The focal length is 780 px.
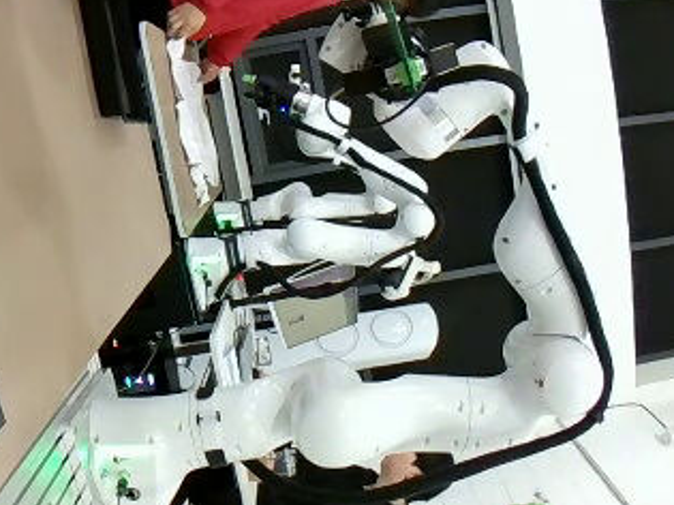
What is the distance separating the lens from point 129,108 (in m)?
0.918

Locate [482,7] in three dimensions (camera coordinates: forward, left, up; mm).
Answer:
(4858, -958, 1606)

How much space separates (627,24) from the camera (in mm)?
4827

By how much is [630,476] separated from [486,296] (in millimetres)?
1662

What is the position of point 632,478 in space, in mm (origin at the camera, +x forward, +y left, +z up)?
(4260, -1775, -1313)

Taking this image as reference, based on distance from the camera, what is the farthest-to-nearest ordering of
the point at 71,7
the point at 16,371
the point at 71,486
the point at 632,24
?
1. the point at 632,24
2. the point at 71,486
3. the point at 71,7
4. the point at 16,371

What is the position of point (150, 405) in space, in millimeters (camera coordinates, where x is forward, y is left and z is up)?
(1067, 265, -217)

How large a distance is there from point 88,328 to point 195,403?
1.375 ft

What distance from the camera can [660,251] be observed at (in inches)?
207.70

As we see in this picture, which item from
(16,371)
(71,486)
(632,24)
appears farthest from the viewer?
(632,24)

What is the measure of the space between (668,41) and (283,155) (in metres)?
2.765

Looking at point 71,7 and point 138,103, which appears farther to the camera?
point 138,103

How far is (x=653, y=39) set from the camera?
4.858 metres

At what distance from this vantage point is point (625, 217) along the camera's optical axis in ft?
16.542

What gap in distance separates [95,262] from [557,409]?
0.649 meters

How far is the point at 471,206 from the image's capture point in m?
5.255

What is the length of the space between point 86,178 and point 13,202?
0.218 m

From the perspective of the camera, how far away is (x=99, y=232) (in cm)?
78.0

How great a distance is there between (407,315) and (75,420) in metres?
3.737

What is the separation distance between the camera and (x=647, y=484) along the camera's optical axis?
4.143 meters

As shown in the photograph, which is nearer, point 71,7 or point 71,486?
point 71,7

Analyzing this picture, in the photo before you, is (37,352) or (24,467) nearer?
(37,352)

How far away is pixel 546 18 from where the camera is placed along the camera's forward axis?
4.668 m
